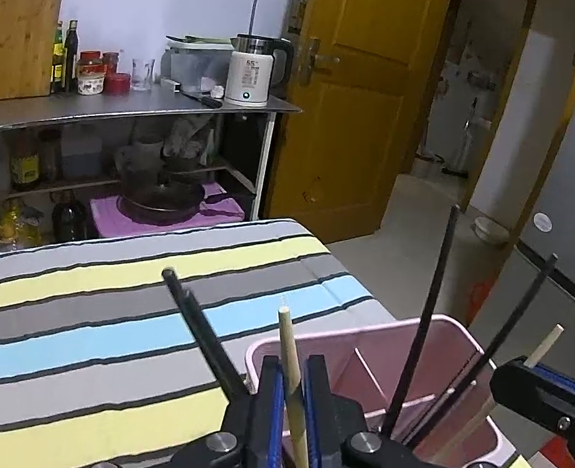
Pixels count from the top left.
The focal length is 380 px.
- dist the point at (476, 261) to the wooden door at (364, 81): 135.7 cm
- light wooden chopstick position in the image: (292, 374)
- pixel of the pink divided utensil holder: (451, 349)
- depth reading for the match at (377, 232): no match in this image
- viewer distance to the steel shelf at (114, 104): 104.2 cm
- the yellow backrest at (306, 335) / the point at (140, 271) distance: not visible
